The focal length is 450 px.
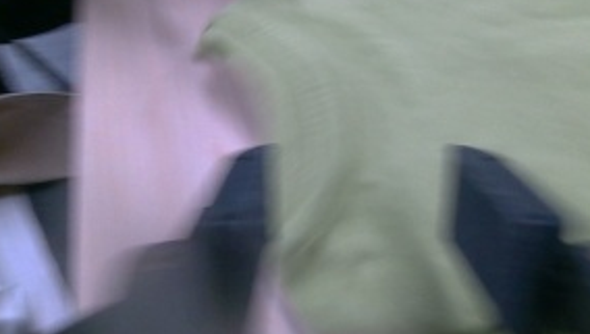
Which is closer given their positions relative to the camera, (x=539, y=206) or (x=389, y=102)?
(x=539, y=206)

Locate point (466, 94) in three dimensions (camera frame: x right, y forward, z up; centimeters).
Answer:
(7.4, 19.0, 3.1)

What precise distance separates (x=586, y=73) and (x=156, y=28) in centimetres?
24.9

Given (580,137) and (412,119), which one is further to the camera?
(412,119)

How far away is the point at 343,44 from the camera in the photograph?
0.723 ft

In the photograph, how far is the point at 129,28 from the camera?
1.011 feet

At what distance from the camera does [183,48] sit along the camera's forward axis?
27.5 centimetres

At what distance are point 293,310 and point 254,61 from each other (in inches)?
4.90

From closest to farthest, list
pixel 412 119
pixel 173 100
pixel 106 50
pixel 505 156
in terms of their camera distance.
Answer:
pixel 505 156, pixel 412 119, pixel 173 100, pixel 106 50

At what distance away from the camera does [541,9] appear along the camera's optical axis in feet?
0.675

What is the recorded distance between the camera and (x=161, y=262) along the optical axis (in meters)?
0.062

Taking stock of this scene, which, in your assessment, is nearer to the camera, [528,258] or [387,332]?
[528,258]

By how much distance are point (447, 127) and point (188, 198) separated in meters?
0.116

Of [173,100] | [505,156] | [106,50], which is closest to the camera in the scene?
[505,156]

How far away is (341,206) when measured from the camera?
0.579 feet

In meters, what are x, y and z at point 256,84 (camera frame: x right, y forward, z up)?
(-0.018, 0.220, 0.040)

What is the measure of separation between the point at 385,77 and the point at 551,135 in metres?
0.074

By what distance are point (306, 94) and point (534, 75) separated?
0.100m

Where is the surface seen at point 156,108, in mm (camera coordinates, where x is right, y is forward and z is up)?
(-74, 247, 31)

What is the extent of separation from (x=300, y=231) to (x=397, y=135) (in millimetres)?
56

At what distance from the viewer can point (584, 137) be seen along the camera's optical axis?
6.41 inches

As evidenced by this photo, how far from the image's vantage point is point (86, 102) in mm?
270

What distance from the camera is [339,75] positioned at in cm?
20.9
